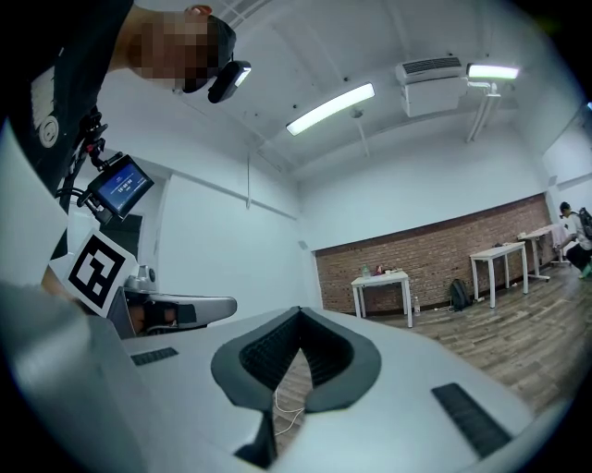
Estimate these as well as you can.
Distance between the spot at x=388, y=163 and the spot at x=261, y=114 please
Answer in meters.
2.48
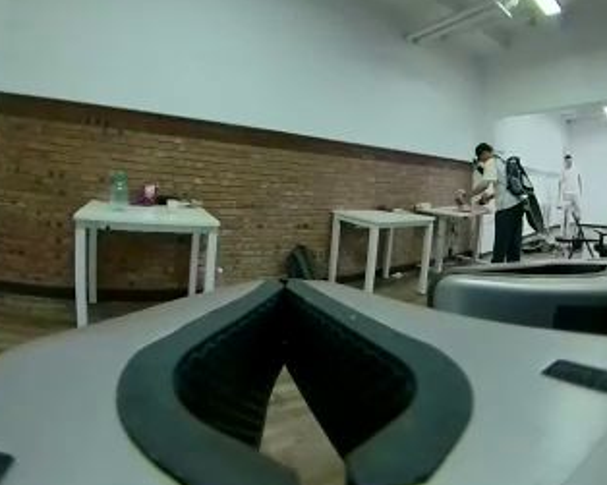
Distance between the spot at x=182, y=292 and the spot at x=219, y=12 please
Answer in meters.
2.30
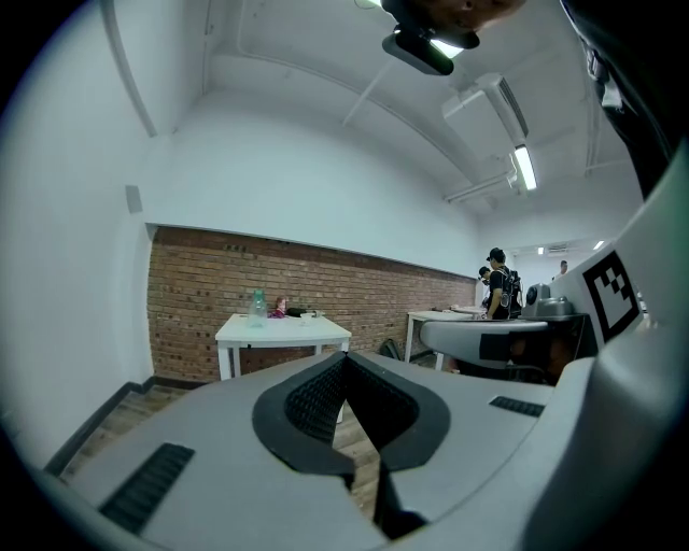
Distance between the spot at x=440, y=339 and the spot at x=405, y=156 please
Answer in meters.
2.98
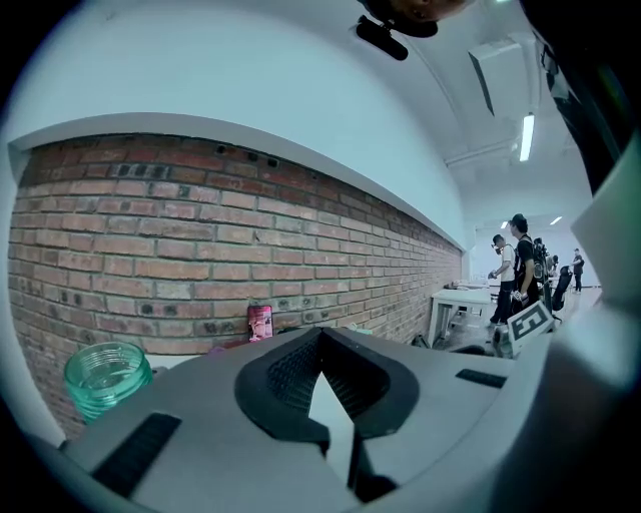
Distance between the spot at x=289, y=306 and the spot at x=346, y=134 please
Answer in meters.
0.73
